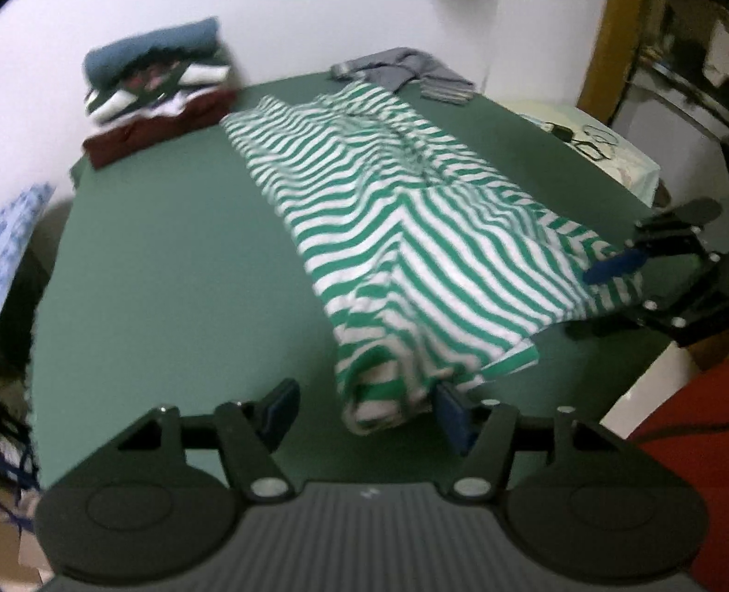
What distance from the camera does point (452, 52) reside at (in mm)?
771

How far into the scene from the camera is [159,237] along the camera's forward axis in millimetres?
309

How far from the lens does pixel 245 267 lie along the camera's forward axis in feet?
0.940

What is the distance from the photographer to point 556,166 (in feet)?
1.479

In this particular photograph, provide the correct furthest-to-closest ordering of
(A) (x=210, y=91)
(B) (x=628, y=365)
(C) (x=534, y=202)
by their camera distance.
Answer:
(A) (x=210, y=91) > (C) (x=534, y=202) > (B) (x=628, y=365)

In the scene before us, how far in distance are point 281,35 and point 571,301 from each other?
742 millimetres

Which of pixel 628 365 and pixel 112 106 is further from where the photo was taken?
pixel 112 106

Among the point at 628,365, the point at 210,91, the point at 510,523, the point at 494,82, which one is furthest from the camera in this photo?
the point at 494,82

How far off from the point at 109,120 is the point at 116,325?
1.236 ft

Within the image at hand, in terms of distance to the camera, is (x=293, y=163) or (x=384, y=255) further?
(x=293, y=163)

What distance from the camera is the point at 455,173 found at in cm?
36.1

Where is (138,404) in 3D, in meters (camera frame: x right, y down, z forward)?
(-0.166, 0.078, 0.204)

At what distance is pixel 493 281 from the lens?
251 millimetres

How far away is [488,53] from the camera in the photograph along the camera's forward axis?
2.658ft

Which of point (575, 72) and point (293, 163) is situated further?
point (575, 72)

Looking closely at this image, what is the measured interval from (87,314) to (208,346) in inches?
5.78

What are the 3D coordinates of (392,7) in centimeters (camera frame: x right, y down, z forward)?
(6.1, -69.4, 60.9)

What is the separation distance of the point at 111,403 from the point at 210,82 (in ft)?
1.593

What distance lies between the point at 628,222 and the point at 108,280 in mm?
646

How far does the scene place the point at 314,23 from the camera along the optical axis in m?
0.580

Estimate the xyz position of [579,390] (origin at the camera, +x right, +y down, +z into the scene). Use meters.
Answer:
(0.169, 0.074, 0.227)

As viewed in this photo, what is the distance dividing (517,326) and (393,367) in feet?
0.321

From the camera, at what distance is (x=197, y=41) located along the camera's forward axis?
1.207 ft
